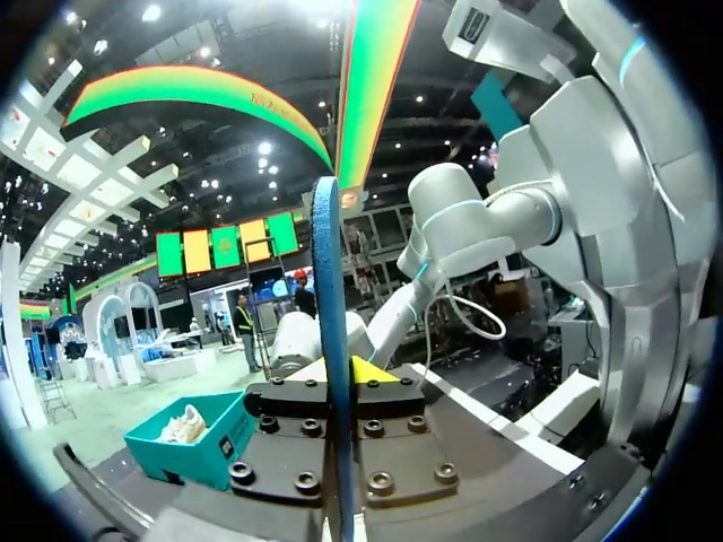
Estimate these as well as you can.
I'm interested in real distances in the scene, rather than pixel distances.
* **straight-line distance pixel (x=302, y=120) to pixel (x=427, y=107):** 2.92 metres
* **depth difference (pixel (x=427, y=107) farther than pixel (x=321, y=79)):** 1.03 metres
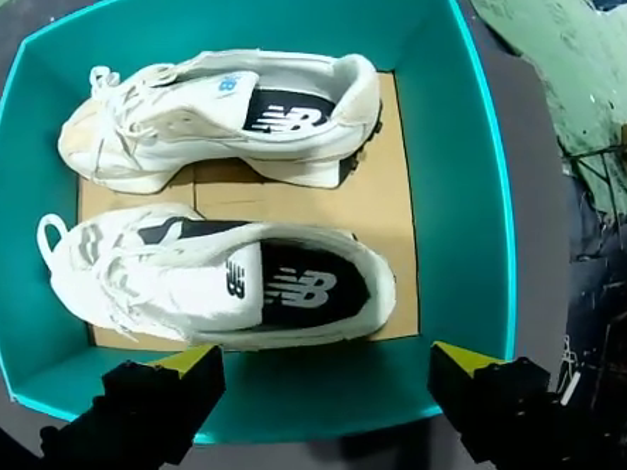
* **straight-line distance pixel (x=405, y=351) to pixel (x=566, y=166):** 1.76 metres
* **depth difference (pixel (x=566, y=166) farther than pixel (x=405, y=351)):** 0.99 metres
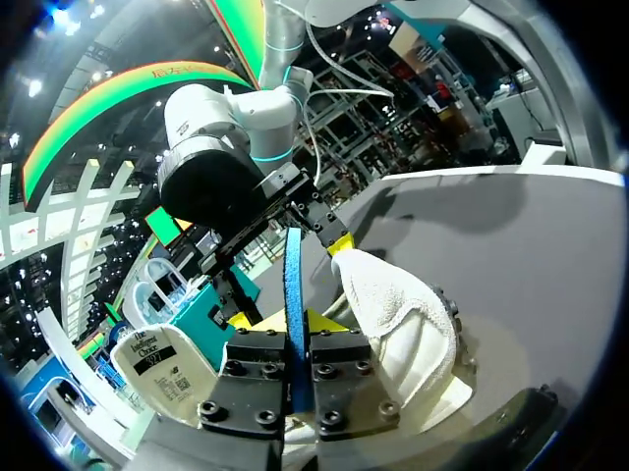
* **straight-line distance pixel (x=369, y=319) to pixel (x=150, y=300):** 6.20 metres
* **depth difference (pixel (x=140, y=290) farther than pixel (x=461, y=233)):** 3.70 metres
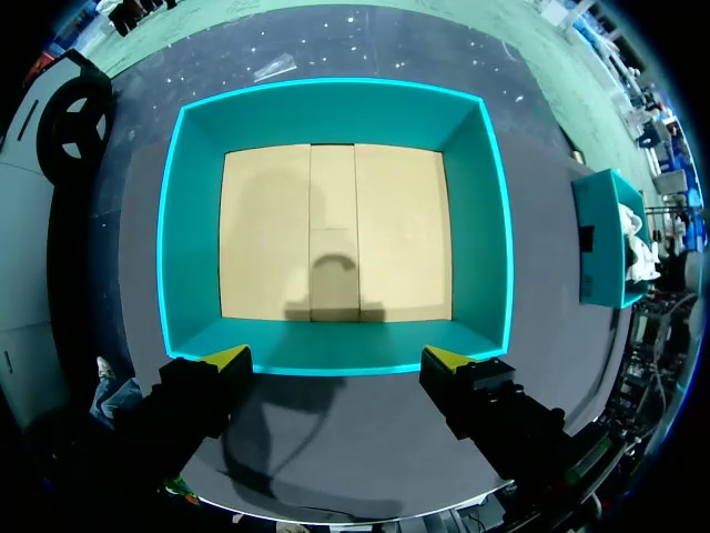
* **straight-line distance pixel (x=513, y=363) to pixel (x=285, y=338):** 0.42 metres
* **depth difference (pixel (x=513, y=363) farther than pixel (x=285, y=338)):** 0.08 metres
